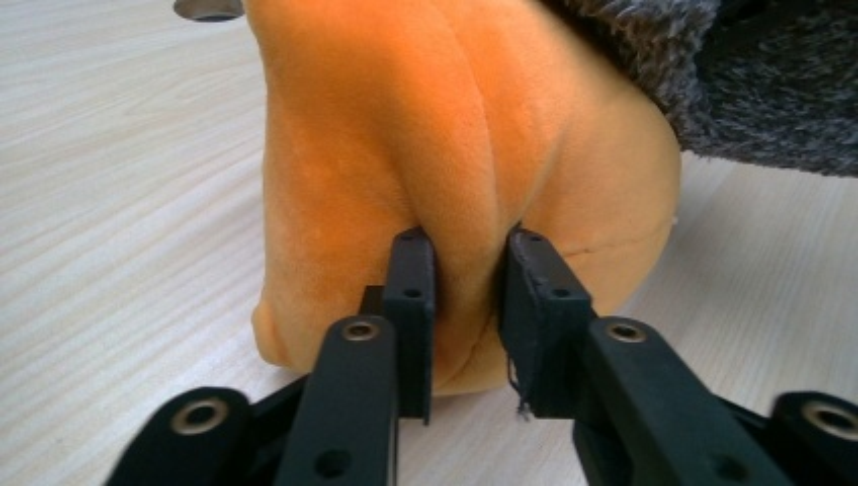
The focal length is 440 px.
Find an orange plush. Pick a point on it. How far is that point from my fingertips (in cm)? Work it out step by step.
Where the fingertips would meet: pixel (466, 272), depth ~ 11.4 cm
Orange plush: pixel (462, 126), depth ~ 8.6 cm
Forward = object depth - fingertip depth = 8.6 - 11.4 = -2.8 cm
Right of the fingertips ~ -0.3 cm
Down from the fingertips ~ -3.0 cm
Straight-line distance = sqrt(forward**2 + right**2 + down**2) = sqrt((-2.8)**2 + (-0.3)**2 + (-3.0)**2) = 4.1 cm
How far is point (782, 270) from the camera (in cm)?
20.8
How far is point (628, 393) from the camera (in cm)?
5.6
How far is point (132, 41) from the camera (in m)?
0.27
